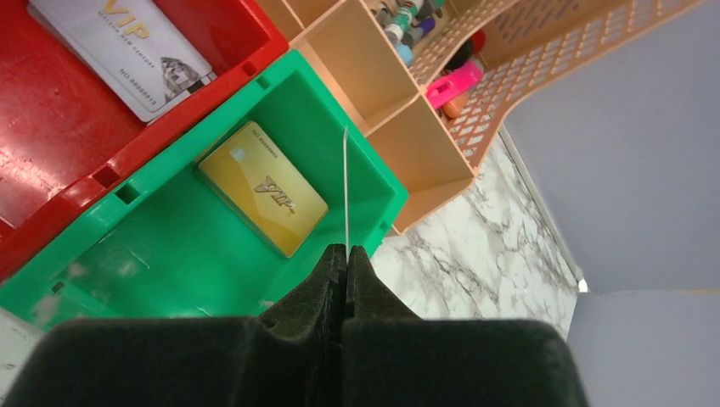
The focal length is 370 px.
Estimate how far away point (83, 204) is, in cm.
14.1
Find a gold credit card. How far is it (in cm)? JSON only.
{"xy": [250, 174], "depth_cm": 25.8}
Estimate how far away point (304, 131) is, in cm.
24.8
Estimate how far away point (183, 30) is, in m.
0.24
